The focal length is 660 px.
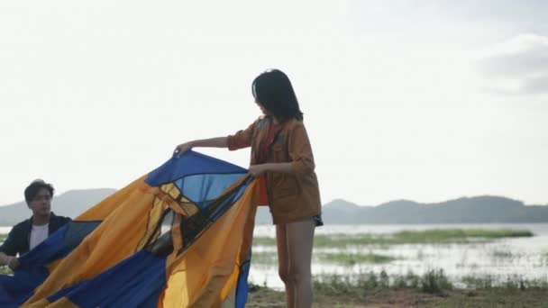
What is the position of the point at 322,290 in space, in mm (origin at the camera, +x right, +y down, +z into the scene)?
(680, 1926, 9297)

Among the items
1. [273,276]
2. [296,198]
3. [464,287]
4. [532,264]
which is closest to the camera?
[296,198]

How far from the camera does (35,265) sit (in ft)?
16.7

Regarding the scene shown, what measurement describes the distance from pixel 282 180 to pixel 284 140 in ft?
0.88

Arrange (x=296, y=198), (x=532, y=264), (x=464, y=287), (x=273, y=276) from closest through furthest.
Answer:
(x=296, y=198), (x=464, y=287), (x=273, y=276), (x=532, y=264)

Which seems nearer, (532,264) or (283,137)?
(283,137)

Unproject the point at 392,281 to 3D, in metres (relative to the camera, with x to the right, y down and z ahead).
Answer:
(1.98, 2.13, 11.01)

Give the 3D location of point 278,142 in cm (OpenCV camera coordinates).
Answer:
(3, -8, 448)

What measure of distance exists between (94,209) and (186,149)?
0.90 meters

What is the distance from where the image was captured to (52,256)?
5.07m

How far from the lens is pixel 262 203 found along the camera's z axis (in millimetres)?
4738

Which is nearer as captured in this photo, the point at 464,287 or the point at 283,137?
the point at 283,137

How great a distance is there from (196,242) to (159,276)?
34cm

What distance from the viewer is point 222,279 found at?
4297 mm

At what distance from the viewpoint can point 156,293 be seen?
448cm

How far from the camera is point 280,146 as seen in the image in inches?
176

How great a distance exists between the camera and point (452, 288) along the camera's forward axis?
9625mm

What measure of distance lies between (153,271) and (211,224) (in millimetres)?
514

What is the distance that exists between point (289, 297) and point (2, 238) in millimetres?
26846

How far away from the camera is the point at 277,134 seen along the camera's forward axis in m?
4.50

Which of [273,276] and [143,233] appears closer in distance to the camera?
[143,233]

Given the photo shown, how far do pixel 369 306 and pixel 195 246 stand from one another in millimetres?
4105

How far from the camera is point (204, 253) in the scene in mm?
4516
